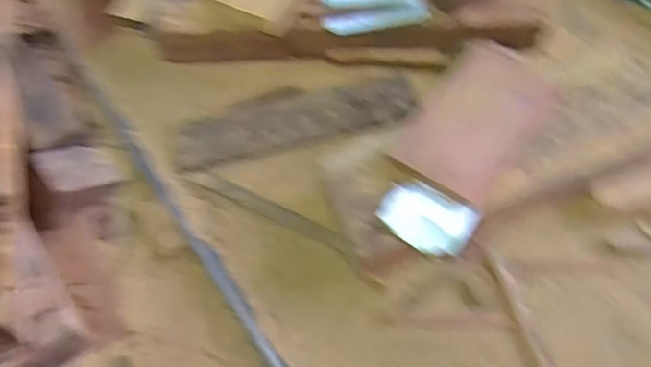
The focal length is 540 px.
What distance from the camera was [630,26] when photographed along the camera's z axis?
67.22 inches

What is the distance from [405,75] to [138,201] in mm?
861

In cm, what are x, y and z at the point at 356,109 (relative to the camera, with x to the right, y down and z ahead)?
(9.6, -23.0, 167.0)

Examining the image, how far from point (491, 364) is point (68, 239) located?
1147 mm

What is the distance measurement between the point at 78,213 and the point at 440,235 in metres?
0.981

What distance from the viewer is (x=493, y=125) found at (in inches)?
53.56

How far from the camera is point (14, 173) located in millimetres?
1350

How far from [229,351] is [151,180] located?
546 millimetres

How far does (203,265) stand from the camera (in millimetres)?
1418

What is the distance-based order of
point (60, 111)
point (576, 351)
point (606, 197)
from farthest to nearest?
point (60, 111)
point (606, 197)
point (576, 351)

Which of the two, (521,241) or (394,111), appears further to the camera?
(394,111)

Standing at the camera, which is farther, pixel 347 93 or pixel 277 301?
pixel 347 93

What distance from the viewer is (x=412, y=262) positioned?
1.403 meters

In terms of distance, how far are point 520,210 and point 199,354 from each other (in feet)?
2.925

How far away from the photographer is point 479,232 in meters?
1.410

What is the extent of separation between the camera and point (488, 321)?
1332 millimetres

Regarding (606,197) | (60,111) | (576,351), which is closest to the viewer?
(576,351)

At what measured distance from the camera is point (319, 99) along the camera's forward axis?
1673 millimetres

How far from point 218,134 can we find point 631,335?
3.814 feet

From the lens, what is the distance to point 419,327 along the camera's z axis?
1356 millimetres

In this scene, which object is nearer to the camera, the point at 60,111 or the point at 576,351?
the point at 576,351

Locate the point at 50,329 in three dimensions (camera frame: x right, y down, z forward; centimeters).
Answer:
(-65.3, 34.5, 128.4)

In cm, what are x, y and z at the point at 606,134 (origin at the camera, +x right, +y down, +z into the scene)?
(72.1, -12.4, 138.8)
